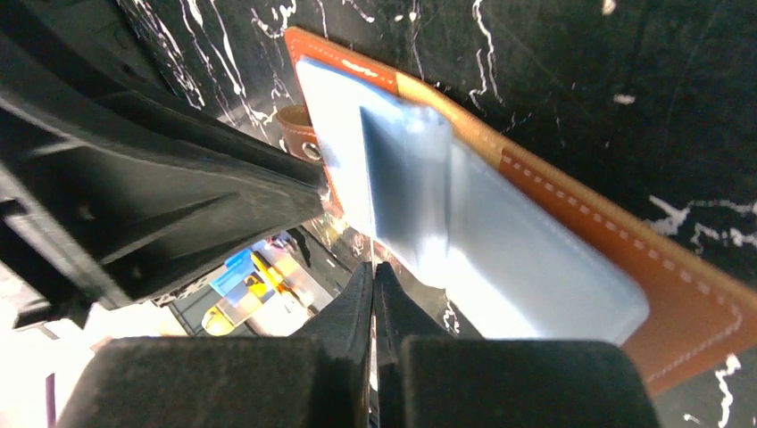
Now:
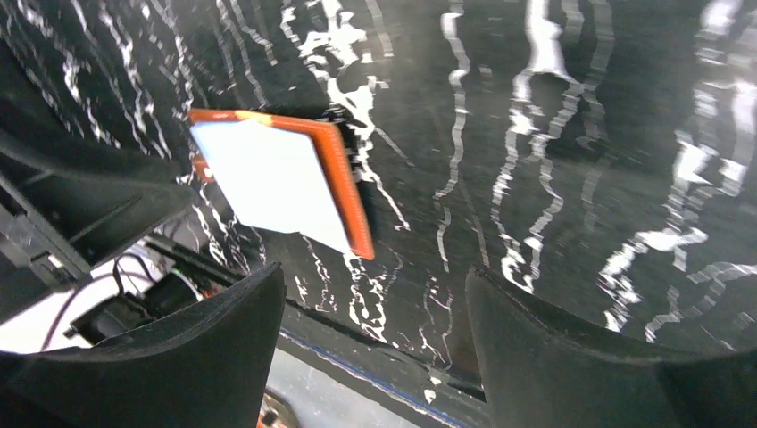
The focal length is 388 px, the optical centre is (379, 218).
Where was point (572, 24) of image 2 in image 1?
out of view
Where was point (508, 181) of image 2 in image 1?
out of view
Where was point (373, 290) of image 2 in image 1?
hidden
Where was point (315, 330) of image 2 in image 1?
hidden
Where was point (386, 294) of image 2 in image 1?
hidden
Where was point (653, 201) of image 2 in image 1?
out of view
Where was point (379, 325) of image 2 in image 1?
hidden
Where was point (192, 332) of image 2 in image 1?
on the gripper
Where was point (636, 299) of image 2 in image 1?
out of view
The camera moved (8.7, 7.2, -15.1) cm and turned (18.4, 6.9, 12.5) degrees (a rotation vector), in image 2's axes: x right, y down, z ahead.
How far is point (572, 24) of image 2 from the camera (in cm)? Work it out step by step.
Match in image 1: out of view, so can't triangulate
Depth ≈ 14.1 cm
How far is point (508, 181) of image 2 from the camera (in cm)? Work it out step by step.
Match in image 1: out of view, so can't triangulate
Depth ≈ 19.5 cm
